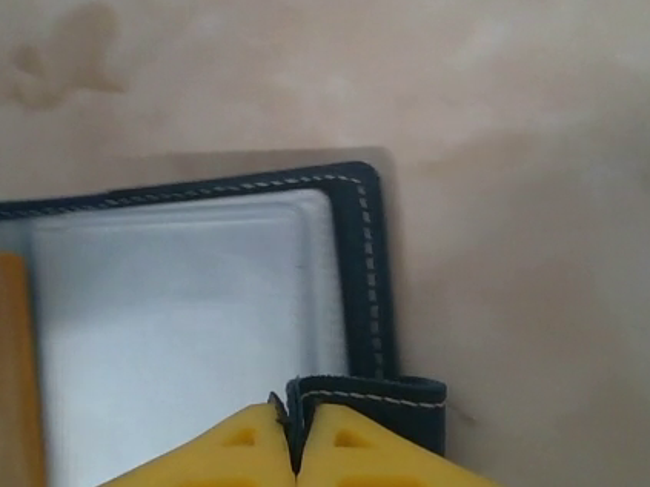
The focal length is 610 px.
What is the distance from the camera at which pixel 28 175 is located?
6.40 inches

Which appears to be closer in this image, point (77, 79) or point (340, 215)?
point (340, 215)

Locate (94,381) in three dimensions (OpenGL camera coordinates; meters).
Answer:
(-0.056, -0.034, -0.146)

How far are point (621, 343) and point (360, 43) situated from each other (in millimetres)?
74

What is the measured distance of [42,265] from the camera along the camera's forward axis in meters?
0.153

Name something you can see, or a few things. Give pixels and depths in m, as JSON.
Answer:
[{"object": "card holder", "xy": [188, 331], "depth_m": 0.136}]

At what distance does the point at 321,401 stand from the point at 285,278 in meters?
0.031

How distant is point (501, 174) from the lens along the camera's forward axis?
0.111 m

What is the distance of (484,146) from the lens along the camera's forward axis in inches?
4.41

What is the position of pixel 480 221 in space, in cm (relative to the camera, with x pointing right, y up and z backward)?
(2.8, 0.4, -11.2)

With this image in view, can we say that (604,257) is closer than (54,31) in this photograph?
Yes

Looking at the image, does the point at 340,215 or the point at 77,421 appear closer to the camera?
the point at 340,215

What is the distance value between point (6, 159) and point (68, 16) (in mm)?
44

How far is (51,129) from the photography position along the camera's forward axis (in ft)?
0.524

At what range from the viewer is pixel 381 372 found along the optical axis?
11.7 cm

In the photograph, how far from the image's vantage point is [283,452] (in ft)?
0.253

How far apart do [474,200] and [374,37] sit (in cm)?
3.9

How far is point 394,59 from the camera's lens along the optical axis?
4.72 inches
